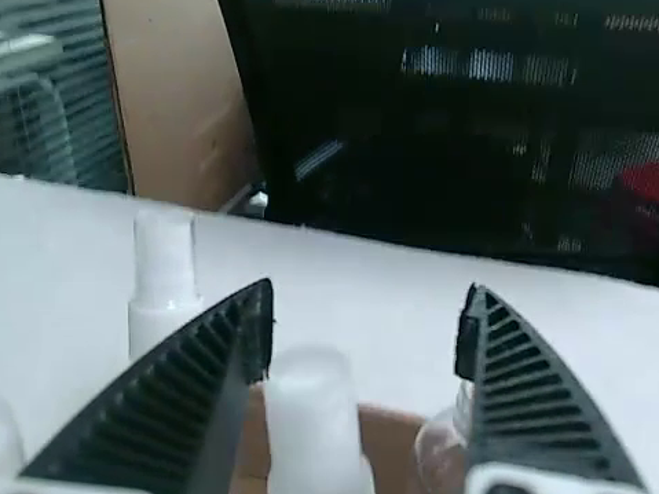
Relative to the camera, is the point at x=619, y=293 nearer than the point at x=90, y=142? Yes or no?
yes
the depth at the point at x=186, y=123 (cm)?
It's roughly 128.9 centimetres from the lens.
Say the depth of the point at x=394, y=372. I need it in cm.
37.4 centimetres.
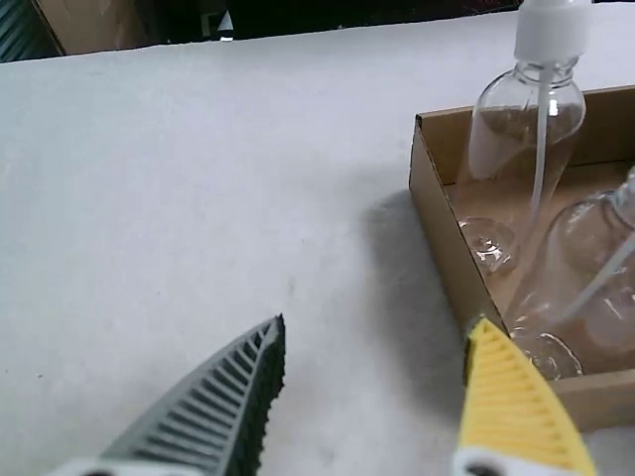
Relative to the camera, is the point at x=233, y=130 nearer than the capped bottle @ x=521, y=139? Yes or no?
no
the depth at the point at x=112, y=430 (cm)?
It's roughly 21.9 centimetres from the lens.
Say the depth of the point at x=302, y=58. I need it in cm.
42.7 centimetres.
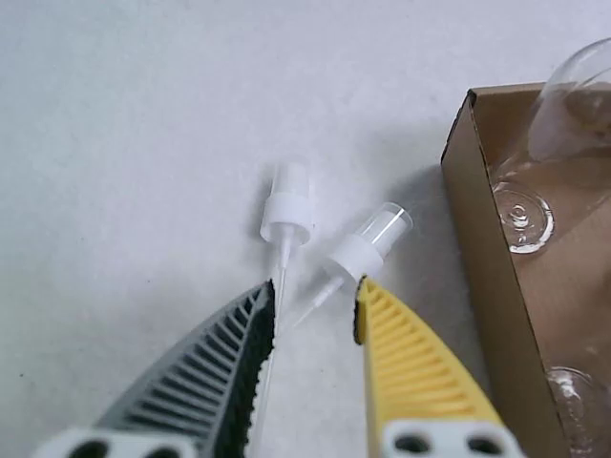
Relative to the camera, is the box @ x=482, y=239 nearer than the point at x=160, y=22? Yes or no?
yes
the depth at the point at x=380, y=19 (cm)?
It's roughly 28.7 centimetres from the lens.
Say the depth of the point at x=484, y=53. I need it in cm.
26.5 centimetres.
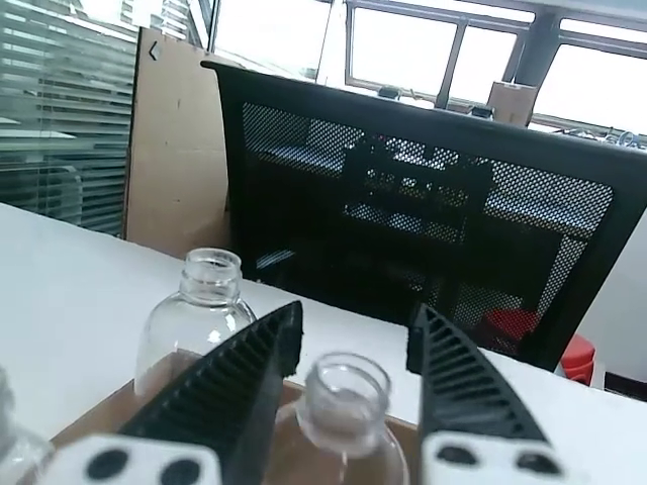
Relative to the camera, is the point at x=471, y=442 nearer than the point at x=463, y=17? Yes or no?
yes
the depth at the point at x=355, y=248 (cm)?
It's roughly 70.6 centimetres from the lens.
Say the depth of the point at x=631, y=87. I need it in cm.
187.5 centimetres.
